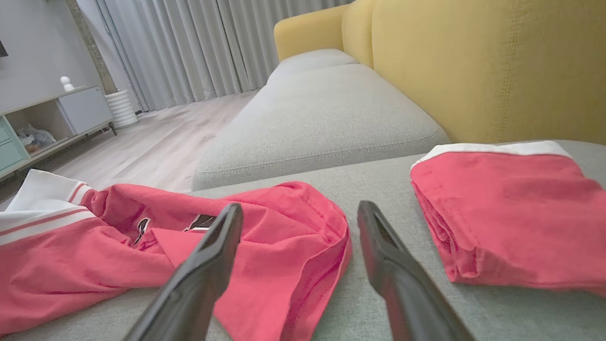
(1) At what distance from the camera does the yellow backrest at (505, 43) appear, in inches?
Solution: Around 18.4 inches.
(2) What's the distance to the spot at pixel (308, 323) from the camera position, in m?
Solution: Maybe 0.172 meters.
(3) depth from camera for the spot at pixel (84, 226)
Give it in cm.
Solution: Maybe 26.1 centimeters.
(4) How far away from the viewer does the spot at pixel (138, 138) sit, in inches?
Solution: Around 96.9 inches.
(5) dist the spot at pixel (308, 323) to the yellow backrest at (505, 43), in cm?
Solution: That's roughly 52.8 centimeters.
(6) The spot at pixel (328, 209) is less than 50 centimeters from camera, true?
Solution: yes
